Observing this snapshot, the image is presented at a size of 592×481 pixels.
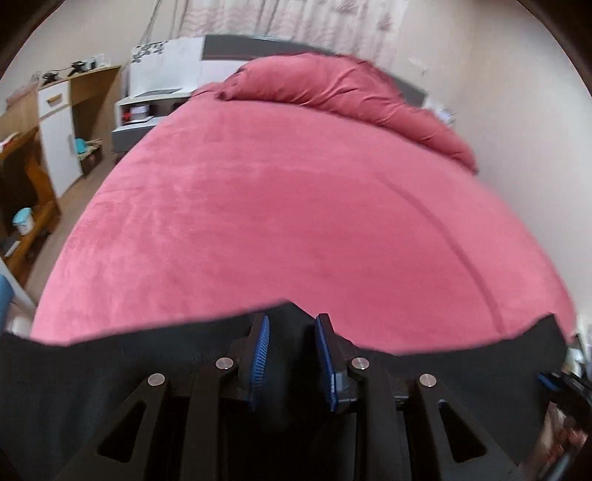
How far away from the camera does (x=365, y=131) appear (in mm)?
752

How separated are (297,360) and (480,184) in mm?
1433

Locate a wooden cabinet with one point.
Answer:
[56,130]

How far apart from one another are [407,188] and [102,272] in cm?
52.7

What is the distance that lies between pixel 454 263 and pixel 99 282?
44.3 centimetres

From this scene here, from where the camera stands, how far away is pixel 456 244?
318mm

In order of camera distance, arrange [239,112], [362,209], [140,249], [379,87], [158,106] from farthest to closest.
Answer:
[158,106] → [379,87] → [239,112] → [362,209] → [140,249]

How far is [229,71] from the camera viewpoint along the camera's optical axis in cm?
116.6

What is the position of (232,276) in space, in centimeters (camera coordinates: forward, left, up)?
(20.0, 5.2, -1.7)

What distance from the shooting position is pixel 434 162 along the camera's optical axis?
75.5 cm

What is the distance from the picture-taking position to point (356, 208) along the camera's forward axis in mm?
306

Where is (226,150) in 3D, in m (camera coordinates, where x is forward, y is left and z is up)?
(0.373, 0.120, 0.197)

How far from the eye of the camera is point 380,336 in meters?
0.17

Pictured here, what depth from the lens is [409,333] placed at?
0.18 metres

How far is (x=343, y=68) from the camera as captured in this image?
855 millimetres

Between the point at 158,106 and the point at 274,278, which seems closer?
the point at 274,278

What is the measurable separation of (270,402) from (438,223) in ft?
1.29

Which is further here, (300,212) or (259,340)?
(300,212)

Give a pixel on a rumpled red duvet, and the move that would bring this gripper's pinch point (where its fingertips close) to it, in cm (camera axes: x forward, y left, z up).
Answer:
(340, 89), offset (70.2, -23.2, 82.3)
